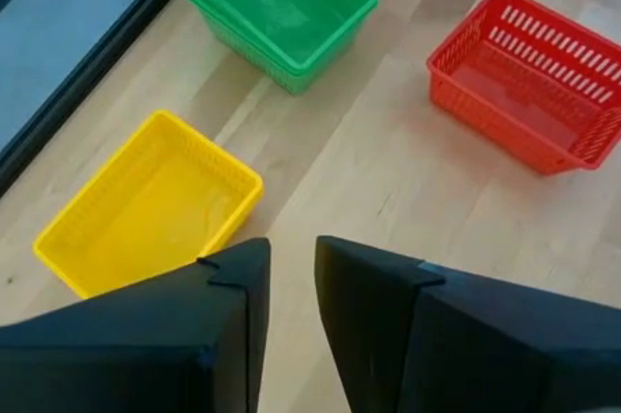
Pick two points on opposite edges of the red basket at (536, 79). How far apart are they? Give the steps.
Physical size ≈ 12.6 cm
Opposite edges: (499, 142), (577, 24)
Size in pixels = √((577 - 499)² + (142 - 24)²) = 141 px
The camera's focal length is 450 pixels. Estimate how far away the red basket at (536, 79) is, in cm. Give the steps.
Depth = focal length × physical size / size in pixels = 450 × 12.6 / 141 = 40.2 cm
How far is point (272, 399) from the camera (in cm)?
34.8
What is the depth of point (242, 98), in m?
0.452
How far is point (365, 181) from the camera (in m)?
0.409
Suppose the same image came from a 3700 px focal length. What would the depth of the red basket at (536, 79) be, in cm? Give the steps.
Depth = focal length × physical size / size in pixels = 3700 × 12.6 / 141 = 330.6 cm
